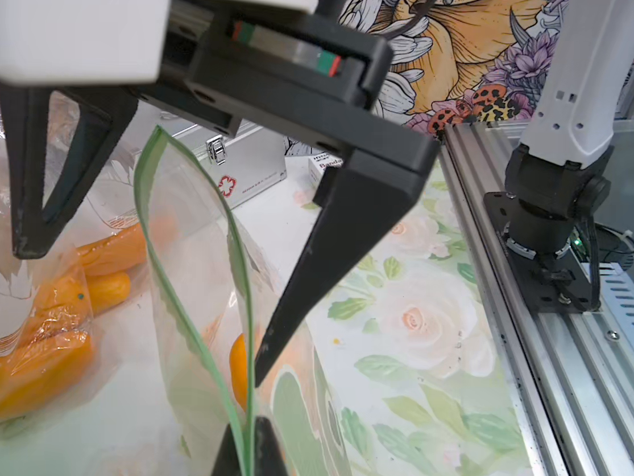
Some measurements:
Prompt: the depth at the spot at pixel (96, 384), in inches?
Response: about 17.0 in

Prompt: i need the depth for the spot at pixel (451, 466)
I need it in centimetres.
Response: about 37.6 cm

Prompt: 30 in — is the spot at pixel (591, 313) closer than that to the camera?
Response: yes

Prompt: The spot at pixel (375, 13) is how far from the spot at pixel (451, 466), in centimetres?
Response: about 62.4 cm

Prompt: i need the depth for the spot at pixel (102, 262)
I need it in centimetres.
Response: about 45.6 cm

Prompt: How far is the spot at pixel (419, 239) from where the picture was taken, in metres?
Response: about 0.586 m

